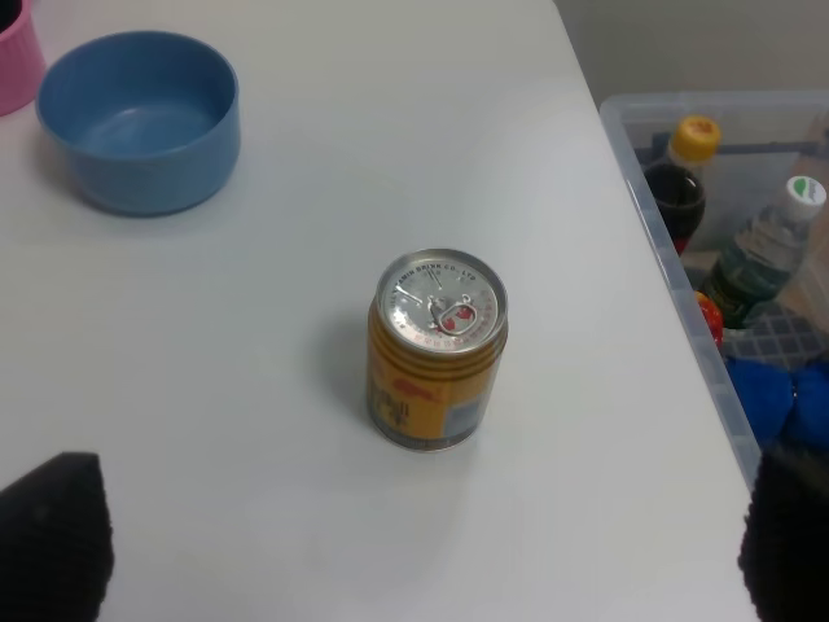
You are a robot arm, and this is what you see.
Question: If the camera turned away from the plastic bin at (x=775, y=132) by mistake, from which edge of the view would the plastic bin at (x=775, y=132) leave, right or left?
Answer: right

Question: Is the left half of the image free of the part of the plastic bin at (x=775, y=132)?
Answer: yes

